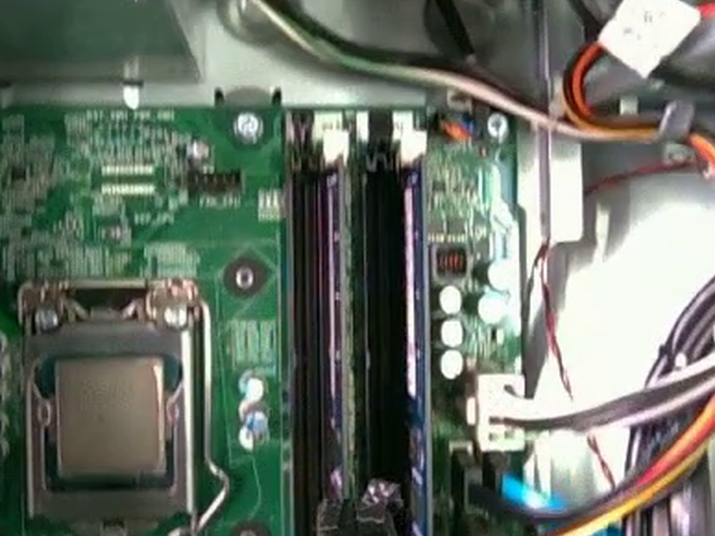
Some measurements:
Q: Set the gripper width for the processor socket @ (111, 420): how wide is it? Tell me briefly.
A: Side to side, the width of the processor socket @ (111, 420) is about 0.030m.
